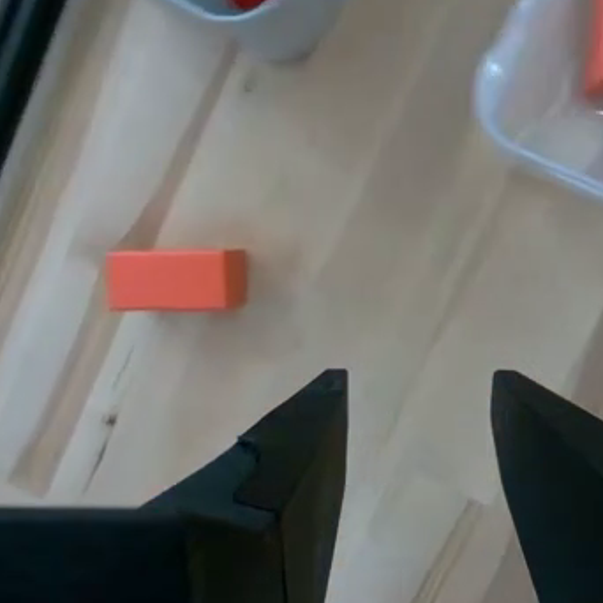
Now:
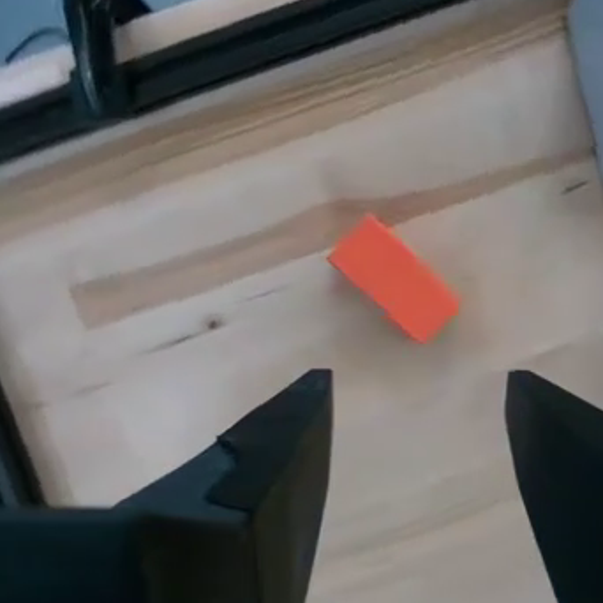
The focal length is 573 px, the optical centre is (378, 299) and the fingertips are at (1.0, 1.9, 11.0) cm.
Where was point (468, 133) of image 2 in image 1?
[143, 122]
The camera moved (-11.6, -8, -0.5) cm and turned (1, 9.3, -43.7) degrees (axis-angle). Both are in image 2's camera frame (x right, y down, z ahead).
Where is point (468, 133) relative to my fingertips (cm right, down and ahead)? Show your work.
Same point in image 1: (143, 122)
Lens distortion: small
Corrected for the turn = (143, 122) rotated by (-1, -9.3, 43.7) degrees = (238, -31)
Shift in x = 238 − 468 = -230 px
Pixels from centre = 238 − 378 = -140 px
Depth = (focal length × move right − pixels from centre × move ahead) ÷ shift = (573 × (-11.6) − (-140) × (-0.5)) ÷ (-230) = (-6646.8 − 70) ÷ (-230) = -6716.8 ÷ (-230) = 29.2 cm
Right of the camera = (x − centre x) × depth ÷ focal length = (468 − 378) × 29.2 ÷ 573 = 4.6 cm
Down from the camera = (y − centre y) × depth ÷ focal length = (133 − 299) × 29.2 ÷ 573 = -8.5 cm
Offset = (right, down, depth) − fingertips = (4.6, -8.5, 29.2) − (1.0, 1.9, 11.0) = (3.6, -10.4, 18.2) cm
Would the fingertips close on that exact spot? no
